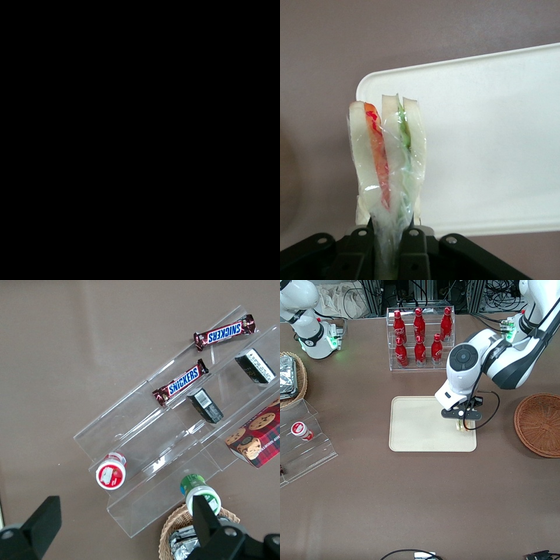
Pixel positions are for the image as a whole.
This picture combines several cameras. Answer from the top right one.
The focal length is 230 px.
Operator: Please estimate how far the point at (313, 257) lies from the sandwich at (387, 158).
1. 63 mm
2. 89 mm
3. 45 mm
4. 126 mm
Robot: 1
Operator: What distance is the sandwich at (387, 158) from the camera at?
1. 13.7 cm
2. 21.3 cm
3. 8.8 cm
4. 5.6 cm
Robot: 1
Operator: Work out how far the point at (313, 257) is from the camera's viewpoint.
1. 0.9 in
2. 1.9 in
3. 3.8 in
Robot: 3
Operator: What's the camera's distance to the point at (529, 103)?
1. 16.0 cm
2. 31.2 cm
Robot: 2
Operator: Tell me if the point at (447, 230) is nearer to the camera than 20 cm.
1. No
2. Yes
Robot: 1
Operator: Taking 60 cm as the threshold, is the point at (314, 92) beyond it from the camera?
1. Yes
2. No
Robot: 2
